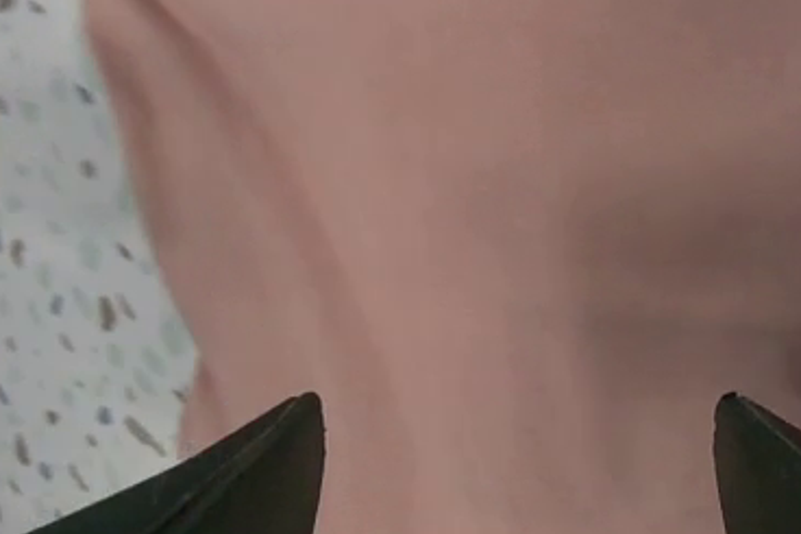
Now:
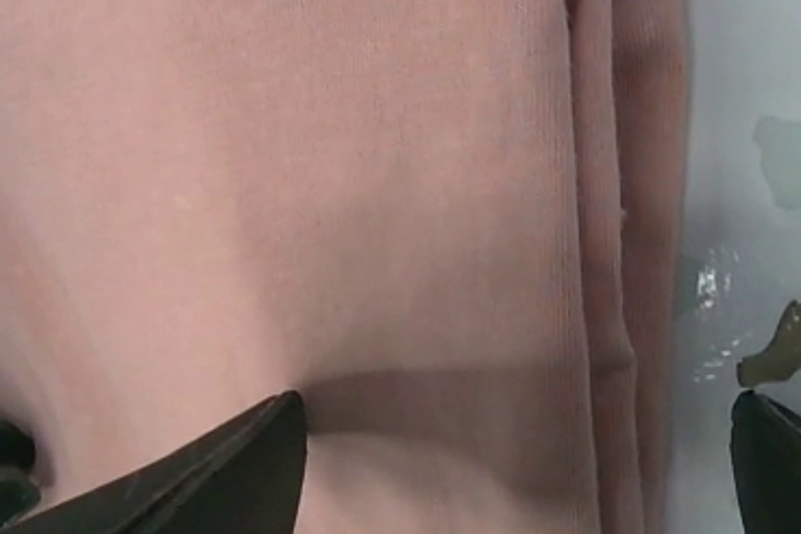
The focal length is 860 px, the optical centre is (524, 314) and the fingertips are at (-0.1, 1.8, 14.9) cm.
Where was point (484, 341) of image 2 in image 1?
[775, 366]
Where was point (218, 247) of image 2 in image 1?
[544, 260]
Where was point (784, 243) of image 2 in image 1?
out of view
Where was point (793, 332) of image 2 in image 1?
out of view
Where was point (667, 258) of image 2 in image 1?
out of view
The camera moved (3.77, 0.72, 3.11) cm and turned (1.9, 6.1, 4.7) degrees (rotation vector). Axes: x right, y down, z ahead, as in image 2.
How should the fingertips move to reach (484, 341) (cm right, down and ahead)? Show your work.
Same point in image 1: (775, 366)
Lens distortion: small
Corrected for the turn = (775, 366) rotated by (-1.9, -6.1, -4.7) degrees = (683, 376)
Shift in x = 683 - 484 = 199 px
Pixels from centre = 683 - 524 = 159 px
Depth = (focal length * move right - pixels from centre * move ahead) / shift = (860 * 3.77 - 159 * 3.11) / 199 = (3242.2 - 494.49) / 199 = 2747.71 / 199 = 13.8 cm
Right of the camera = (x - centre x) * depth / focal length = (484 - 524) * 13.8 / 860 = -0.6 cm
Down from the camera = (y - centre y) * depth / focal length = (341 - 314) * 13.8 / 860 = 0.4 cm
From the fingertips = (right, down, depth) - fingertips = (-0.6, 0.4, 13.8) - (-0.1, 1.8, 14.9) = (-0.5, -1.4, -1.1) cm
Would the fingertips close on that exact spot? maybe
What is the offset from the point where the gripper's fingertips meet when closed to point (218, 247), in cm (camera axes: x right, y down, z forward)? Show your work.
Same point in image 1: (544, 260)
Lens distortion: small
Corrected for the turn = (544, 260) rotated by (-1.9, -6.1, -4.7) degrees = (449, 291)
Shift in x = 449 - 218 = 231 px
Pixels from centre = 449 - 524 = -75 px
Depth = (focal length * move right - pixels from centre * move ahead) / shift = (860 * 3.77 - (-75) * 3.11) / 231 = (3242.2 - (-233.25)) / 231 = 3475.45 / 231 = 15.0 cm
Right of the camera = (x - centre x) * depth / focal length = (218 - 524) * 15.0 / 860 = -5.3 cm
Down from the camera = (y - centre y) * depth / focal length = (247 - 314) * 15.0 / 860 = -1.2 cm
From the fingertips = (right, down, depth) - fingertips = (-5.3, -1.2, 15.0) - (-0.1, 1.8, 14.9) = (-5.2, -3.0, 0.1) cm
Would the fingertips close on that exact spot? no
